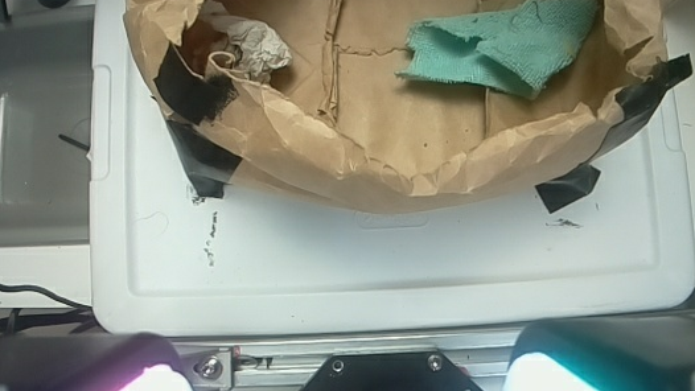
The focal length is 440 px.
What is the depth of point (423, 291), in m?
0.282
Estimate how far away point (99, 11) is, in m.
0.307
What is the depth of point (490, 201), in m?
0.287
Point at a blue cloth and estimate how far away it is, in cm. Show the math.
Location: (505, 50)
Opposite edges: (414, 24), (577, 51)
Apparent size = √((577 - 414)² + (51 - 24)²) = 165 px
Physical size ≈ 10.6 cm
Depth = focal length · physical size / apparent size = 440 · 10.6 / 165 = 28.3 cm
